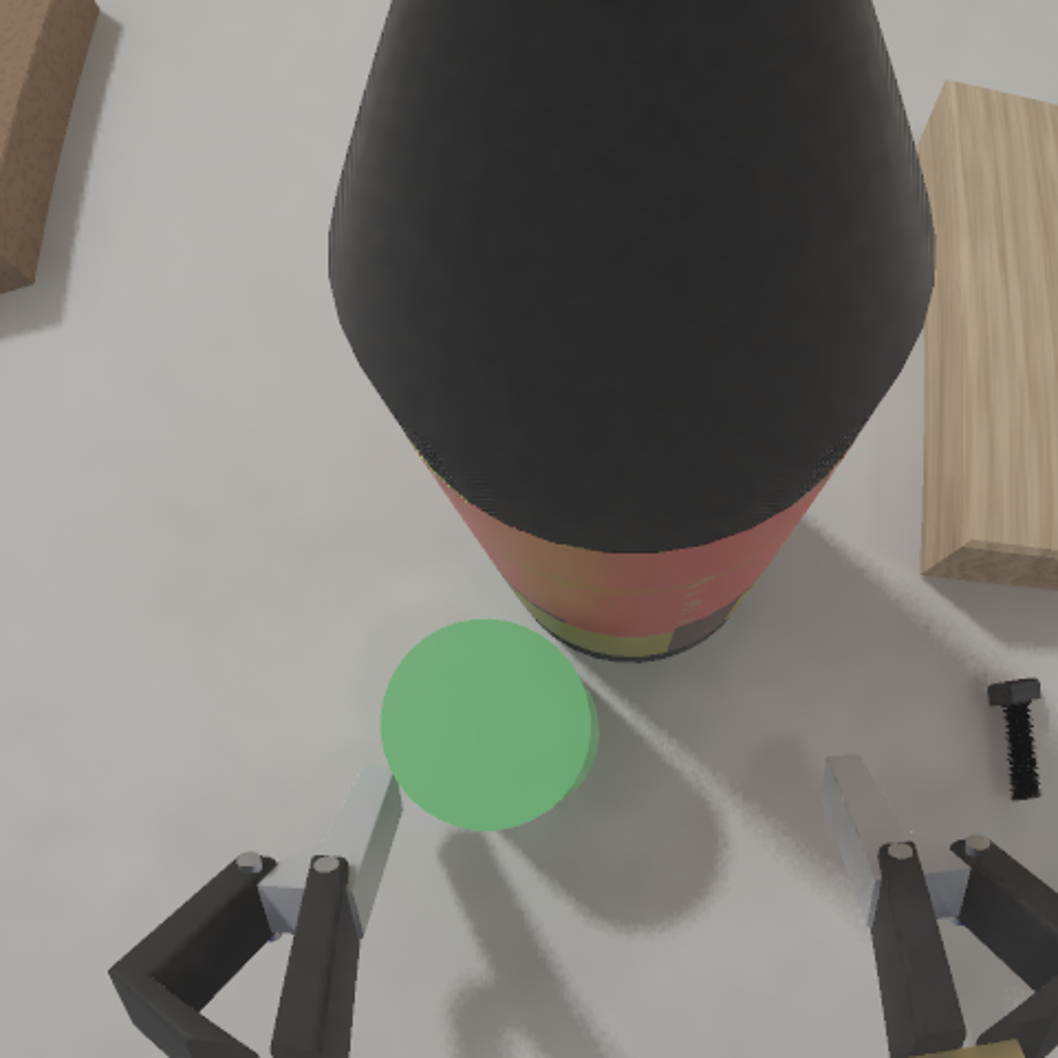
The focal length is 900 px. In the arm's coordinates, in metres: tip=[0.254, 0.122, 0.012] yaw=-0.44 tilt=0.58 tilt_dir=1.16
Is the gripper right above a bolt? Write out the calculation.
Bolt: at (1019, 735)
Spot straight below the gripper: (613, 785)
Error right in the picture ≈ 0.096 m
Error up in the picture ≈ 0.007 m
Picture right, in the arm's axes = (cos(yaw), sin(yaw)) = (cos(-0.44), sin(-0.44)) = (0.905, -0.426)
Picture up, in the arm's axes = (-sin(yaw), cos(yaw)) = (0.426, 0.905)
Move = error right * picture right + error up * picture up = 0.096 * (0.905, -0.426) + 0.007 * (0.426, 0.905) = (0.090, -0.035) m
Target = tip + move = (0.254, 0.122) + (0.090, -0.035) = (0.344, 0.087) m
Distance to move = sqrt(0.090^2 + (-0.035)^2) = 0.097 m
Lined up (within 0.02 m)? 0.097 >= 0.02, so no
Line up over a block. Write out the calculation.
Block: at (1045, 355)
Spot straight below the gripper: (613, 785)
Error right in the picture ≈ 0.104 m
Error up in the picture ≈ 0.092 m
Picture right, in the arm's axes = (cos(yaw), sin(yaw)) = (cos(-0.44), sin(-0.44)) = (0.905, -0.426)
Picture up, in the arm's axes = (-sin(yaw), cos(yaw)) = (0.426, 0.905)
Move = error right * picture right + error up * picture up = 0.104 * (0.905, -0.426) + 0.092 * (0.426, 0.905) = (0.133, 0.039) m
Target = tip + move = (0.254, 0.122) + (0.133, 0.039) = (0.387, 0.161) m
Distance to move = sqrt(0.133^2 + 0.039^2) = 0.139 m
Lined up before moving (within 0.02 m)? 0.139 >= 0.02, so no
